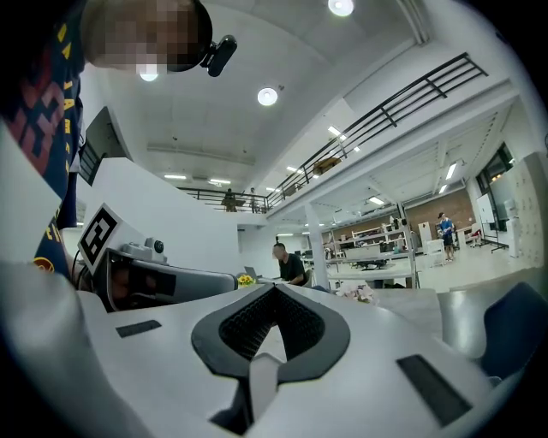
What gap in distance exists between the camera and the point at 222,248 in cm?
285.9

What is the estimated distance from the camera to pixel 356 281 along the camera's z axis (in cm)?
242.2

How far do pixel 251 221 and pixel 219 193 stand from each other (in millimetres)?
1718

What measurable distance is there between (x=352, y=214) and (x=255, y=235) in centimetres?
397.9

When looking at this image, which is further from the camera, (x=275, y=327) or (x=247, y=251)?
(x=247, y=251)

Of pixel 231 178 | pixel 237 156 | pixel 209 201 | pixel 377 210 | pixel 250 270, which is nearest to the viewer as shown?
pixel 250 270

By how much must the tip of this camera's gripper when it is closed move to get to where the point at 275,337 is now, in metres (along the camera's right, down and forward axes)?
(0.008, 0.476, 0.369)

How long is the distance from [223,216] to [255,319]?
11.005 ft

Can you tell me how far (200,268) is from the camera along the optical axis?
2.36m

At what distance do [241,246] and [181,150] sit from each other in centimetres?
499.6

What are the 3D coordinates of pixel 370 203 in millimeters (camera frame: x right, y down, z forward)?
(3046, -600, 3579)

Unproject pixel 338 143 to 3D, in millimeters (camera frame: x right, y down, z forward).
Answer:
(1581, -1957, 2742)

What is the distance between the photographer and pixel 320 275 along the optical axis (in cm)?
293.1

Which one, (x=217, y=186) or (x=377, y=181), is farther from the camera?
(x=217, y=186)

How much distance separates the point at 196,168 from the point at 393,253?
7.88m

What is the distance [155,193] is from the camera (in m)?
2.06

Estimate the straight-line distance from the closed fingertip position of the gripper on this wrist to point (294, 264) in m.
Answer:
1.86

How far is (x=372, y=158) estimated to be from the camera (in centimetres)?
191.0

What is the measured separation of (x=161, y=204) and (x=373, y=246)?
13.971 ft

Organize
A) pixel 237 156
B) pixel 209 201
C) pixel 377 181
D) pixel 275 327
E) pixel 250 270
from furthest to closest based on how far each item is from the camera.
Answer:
pixel 237 156
pixel 209 201
pixel 377 181
pixel 250 270
pixel 275 327

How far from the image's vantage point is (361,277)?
2.37m

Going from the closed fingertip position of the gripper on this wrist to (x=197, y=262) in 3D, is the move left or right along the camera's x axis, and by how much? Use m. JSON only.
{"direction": "left", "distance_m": 1.570}

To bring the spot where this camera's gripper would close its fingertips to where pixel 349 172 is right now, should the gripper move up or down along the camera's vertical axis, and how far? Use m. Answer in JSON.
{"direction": "up", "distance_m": 1.081}

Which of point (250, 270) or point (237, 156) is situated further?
point (237, 156)

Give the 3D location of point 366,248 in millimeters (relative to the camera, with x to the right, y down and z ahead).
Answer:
(1779, 522, 2205)

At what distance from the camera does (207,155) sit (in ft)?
16.44

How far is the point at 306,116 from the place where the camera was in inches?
131.85
